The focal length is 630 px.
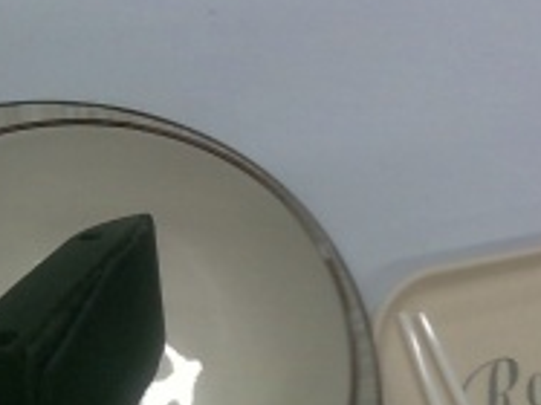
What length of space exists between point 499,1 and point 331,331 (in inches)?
9.73

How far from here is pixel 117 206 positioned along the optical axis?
166mm

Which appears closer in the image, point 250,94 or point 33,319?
point 33,319

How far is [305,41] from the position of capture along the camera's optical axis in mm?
283

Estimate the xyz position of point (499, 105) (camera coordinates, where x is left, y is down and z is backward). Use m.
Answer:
(-0.108, -0.046, -0.287)

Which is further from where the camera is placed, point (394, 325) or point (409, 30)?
point (409, 30)

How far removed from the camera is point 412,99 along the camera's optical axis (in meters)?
0.279

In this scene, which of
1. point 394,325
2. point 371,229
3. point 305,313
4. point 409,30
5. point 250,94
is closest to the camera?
point 305,313

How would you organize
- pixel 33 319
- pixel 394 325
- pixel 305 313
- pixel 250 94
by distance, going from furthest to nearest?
pixel 250 94 > pixel 394 325 > pixel 305 313 > pixel 33 319

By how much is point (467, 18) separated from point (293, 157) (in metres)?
0.132

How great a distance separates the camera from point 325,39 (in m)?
0.287

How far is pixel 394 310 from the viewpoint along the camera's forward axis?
22.2cm

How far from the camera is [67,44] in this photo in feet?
0.852

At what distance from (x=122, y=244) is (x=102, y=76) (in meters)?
0.183

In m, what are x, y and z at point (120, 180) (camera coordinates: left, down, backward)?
(0.037, -0.005, -0.164)

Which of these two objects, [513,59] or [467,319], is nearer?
[467,319]

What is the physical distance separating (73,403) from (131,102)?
19.4cm

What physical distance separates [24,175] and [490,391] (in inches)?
6.58

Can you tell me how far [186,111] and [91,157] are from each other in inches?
3.87

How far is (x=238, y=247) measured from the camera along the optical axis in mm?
169

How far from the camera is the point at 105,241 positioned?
0.284ft

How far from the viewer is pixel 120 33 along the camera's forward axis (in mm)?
267

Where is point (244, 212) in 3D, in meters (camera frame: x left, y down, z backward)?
(0.006, 0.003, -0.163)
